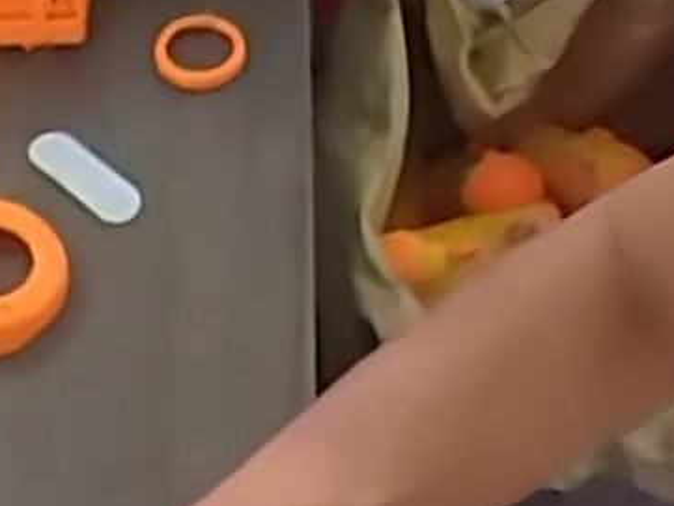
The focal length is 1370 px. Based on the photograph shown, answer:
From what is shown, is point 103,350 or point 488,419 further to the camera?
point 103,350

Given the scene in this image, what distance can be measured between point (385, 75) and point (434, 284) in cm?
15.3

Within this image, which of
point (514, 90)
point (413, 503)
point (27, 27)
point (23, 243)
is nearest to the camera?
point (413, 503)

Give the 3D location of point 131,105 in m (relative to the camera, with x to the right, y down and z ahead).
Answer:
(-0.079, -0.057, 0.524)

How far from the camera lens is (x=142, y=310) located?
482 millimetres

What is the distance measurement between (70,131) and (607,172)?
58.5 cm

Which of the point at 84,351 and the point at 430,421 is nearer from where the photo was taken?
the point at 430,421

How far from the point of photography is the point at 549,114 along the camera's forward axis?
1.075m

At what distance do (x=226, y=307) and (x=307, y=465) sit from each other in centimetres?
11.6

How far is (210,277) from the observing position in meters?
0.491

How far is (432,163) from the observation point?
1136 mm

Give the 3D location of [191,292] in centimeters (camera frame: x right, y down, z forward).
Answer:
(-5.2, 1.4, 48.8)

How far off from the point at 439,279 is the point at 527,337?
0.536 meters

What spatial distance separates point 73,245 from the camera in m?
0.480

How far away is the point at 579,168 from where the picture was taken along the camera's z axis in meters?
1.030

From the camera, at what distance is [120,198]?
0.493 m

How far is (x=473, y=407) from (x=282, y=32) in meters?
0.208

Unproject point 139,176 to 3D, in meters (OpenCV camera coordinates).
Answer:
(-0.073, -0.028, 0.504)

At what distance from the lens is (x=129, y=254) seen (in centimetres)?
48.6

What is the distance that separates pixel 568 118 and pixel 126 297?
2.153 ft

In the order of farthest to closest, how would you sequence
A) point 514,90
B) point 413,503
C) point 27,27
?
point 514,90, point 27,27, point 413,503

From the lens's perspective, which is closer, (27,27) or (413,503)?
(413,503)

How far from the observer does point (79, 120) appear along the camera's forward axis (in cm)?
51.9
